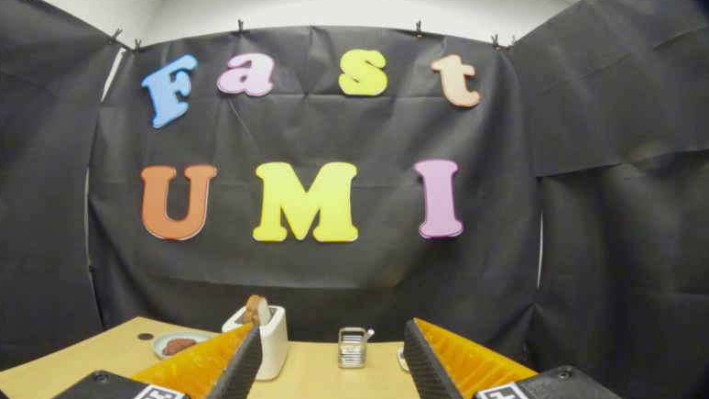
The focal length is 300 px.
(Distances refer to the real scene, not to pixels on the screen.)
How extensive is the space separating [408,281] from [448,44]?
45.94 inches

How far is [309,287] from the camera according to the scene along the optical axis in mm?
919

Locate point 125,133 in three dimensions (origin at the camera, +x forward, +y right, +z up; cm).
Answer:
(100.7, -98.9, 34.7)

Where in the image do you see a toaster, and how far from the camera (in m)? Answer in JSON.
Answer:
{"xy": [269, 338], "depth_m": 0.591}

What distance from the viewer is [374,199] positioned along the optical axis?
0.993 metres

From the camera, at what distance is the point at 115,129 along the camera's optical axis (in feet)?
3.227

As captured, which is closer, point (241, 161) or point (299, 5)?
point (241, 161)

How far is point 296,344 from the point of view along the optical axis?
78.1 centimetres

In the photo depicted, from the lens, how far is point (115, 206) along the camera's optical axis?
94.2cm

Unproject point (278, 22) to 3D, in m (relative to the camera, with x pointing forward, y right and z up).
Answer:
(1.208, -0.355, 1.012)

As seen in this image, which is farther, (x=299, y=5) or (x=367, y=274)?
(x=299, y=5)

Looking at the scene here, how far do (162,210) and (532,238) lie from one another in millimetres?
1390

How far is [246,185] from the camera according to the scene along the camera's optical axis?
98.7 cm

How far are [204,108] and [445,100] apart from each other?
3.126 ft

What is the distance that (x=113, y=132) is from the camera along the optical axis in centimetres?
97.7

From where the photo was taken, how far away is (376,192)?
99.9 cm

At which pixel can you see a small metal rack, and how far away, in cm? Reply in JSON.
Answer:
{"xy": [354, 347], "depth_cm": 67.7}

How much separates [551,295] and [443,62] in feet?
3.751
